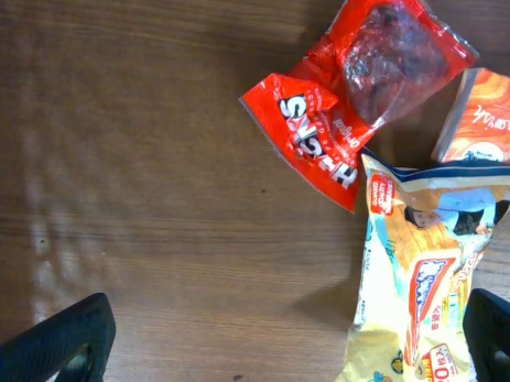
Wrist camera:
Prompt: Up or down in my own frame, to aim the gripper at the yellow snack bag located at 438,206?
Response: Go down.

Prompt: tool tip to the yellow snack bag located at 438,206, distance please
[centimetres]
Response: Close to 18 cm.

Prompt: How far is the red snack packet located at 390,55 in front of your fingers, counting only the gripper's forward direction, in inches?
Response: About 7 in.

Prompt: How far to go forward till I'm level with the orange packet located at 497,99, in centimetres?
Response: Still 19 cm.

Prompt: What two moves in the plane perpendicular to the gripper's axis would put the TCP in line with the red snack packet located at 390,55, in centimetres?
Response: Move 7 cm right and 4 cm up.

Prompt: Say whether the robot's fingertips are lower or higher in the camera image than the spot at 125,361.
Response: The robot's fingertips are higher in the camera image.

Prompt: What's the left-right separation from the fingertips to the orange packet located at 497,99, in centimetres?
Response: 15 cm right, roughly.

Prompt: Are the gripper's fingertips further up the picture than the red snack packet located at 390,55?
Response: No.

